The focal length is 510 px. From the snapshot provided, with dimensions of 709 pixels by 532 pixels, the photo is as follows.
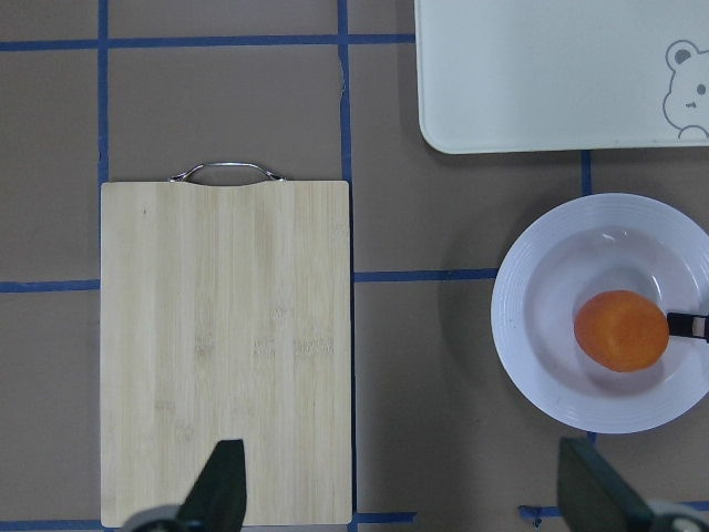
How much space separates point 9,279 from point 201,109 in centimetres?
25.7

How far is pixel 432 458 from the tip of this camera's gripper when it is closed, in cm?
38.3

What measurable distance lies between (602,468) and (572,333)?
0.415 metres

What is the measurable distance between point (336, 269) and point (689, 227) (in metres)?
0.340

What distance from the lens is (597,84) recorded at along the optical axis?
51.9 centimetres

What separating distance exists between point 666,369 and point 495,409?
16.8 centimetres

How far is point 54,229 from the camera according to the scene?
1.686 feet

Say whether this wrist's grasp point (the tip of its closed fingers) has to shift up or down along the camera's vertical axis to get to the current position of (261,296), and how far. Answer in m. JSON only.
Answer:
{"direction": "up", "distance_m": 0.029}

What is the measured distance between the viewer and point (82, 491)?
51.0cm

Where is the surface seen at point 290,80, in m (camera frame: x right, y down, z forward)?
(-0.067, -0.190, 0.519)

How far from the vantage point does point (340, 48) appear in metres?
0.521

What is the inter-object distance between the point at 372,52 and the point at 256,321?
0.969 feet

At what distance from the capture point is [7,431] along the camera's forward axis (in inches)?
20.10

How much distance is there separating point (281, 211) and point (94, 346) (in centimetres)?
23.1

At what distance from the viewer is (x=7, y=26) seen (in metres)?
0.518

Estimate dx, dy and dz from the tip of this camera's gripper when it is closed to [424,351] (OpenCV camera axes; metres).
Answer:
(0.055, 0.027, 0.356)

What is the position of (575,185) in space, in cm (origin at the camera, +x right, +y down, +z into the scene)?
(22.1, -8.4, 52.1)

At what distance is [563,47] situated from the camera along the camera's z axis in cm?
51.8

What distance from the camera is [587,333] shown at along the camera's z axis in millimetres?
475

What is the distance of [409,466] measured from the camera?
0.513 meters

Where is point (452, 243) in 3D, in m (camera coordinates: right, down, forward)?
(0.096, -0.025, 0.518)

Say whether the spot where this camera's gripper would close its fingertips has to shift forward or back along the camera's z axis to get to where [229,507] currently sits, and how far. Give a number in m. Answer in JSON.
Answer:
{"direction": "back", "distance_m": 0.029}
